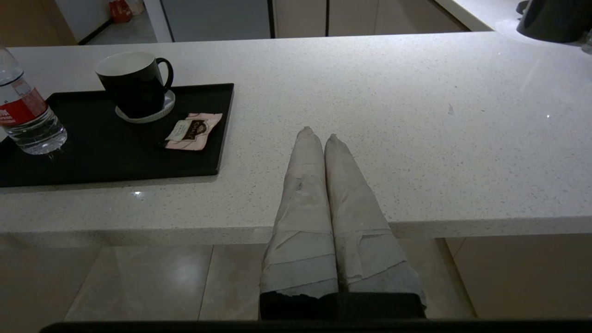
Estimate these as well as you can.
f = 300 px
Q: how far between the surface at (458, 73) and the tray at (115, 157)
A) 14.2cm
B) 65.2cm
C) 30.5cm
A: B
Q: how far between the surface at (490, 309) and the surface at (93, 171)
A) 915.6cm
B) 455.7cm
C) 112.9cm
D) 226.8cm
A: C
Q: how far between the surface at (194, 208) and the surface at (416, 128)
A) 36.4cm
B) 53.4cm
A: A
Q: how far between the surface at (24, 33) and the surface at (174, 296)
A) 254.8cm
B) 136.2cm
C) 72.9cm
D) 39.0cm
A: A
Q: Give me the depth of the surface at (93, 171).
A) 42.8cm
B) 27.8cm
A: A
Q: What is the distance between the camera and the tray at (115, 157)?
A) 22.0cm
B) 45.0cm
A: B
Q: Which one's nearer, the surface at (174, 296) or the surface at (416, 128)?
A) the surface at (416, 128)
B) the surface at (174, 296)
A: A
